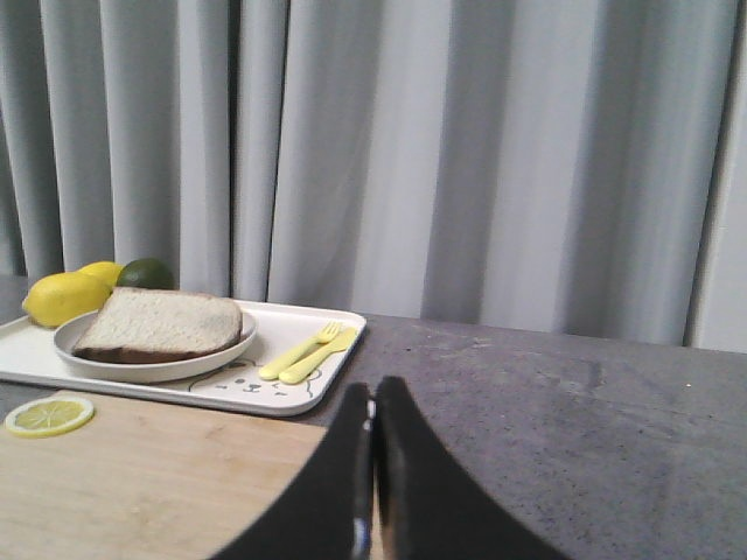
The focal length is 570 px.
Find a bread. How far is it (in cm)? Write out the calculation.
Location: (141, 326)
Edges: (93, 323), (240, 333)
Apparent size = √((240 - 93)² + (333 - 323)²) = 147 px
True size ≈ 13.6 cm
Distance from the camera = focal length × true size / apparent size = 570 × 13.6 / 147 = 52.7 cm
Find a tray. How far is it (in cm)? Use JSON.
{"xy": [231, 387], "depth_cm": 53.6}
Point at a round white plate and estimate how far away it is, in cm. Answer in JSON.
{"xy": [68, 333], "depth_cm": 58.3}
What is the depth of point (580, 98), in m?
0.69
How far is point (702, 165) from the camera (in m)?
0.68
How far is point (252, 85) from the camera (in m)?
0.74
